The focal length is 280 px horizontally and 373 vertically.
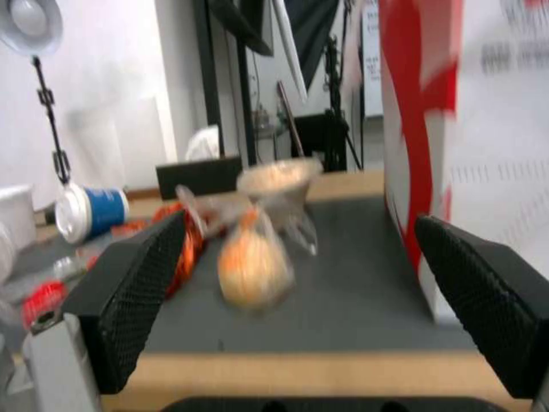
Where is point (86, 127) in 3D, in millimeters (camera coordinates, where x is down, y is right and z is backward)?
(-205, -674, -966)

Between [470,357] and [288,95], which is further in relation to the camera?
[288,95]

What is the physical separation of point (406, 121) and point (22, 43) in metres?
0.85

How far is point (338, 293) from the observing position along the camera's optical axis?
0.31 m

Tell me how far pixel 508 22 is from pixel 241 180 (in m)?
0.41

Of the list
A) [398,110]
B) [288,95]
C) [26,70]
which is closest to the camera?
[398,110]

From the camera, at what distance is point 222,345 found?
26.1cm

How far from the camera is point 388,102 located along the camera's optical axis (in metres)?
0.34

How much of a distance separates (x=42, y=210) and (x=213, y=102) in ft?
2.08

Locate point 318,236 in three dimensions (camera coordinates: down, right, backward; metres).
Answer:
(0.038, 0.066, -0.446)

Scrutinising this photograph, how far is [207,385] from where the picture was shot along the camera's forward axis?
0.22 meters

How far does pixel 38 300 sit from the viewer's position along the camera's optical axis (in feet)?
1.04

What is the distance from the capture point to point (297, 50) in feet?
4.43

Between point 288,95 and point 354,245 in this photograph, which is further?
point 288,95

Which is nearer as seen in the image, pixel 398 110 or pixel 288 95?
pixel 398 110

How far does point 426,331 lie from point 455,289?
0.17 meters

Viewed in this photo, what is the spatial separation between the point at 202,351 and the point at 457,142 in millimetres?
255

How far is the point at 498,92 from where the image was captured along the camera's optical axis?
0.20 m

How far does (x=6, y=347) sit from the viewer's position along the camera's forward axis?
297mm

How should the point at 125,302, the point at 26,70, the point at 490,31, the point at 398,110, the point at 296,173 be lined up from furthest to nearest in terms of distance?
the point at 26,70, the point at 296,173, the point at 398,110, the point at 490,31, the point at 125,302

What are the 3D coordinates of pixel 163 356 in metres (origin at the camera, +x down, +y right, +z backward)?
(0.107, -0.107, -0.258)

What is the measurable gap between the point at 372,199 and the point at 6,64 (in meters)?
1.26

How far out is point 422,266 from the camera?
10.69 inches
